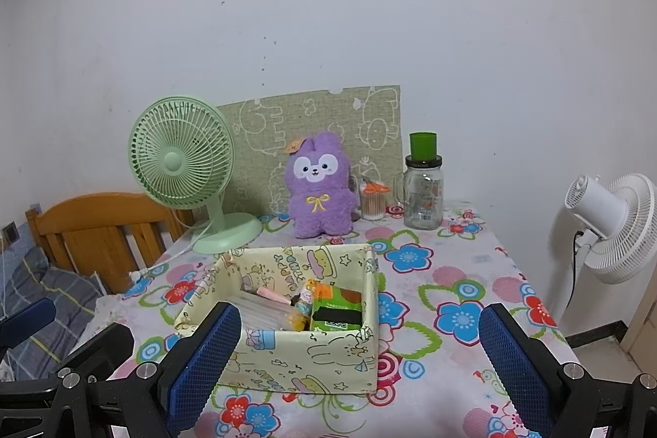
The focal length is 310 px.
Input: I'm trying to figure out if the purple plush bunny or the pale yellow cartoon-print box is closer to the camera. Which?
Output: pale yellow cartoon-print box
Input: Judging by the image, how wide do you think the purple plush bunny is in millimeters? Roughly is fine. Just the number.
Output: 120
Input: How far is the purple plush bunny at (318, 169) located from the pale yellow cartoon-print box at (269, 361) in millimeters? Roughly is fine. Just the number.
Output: 420
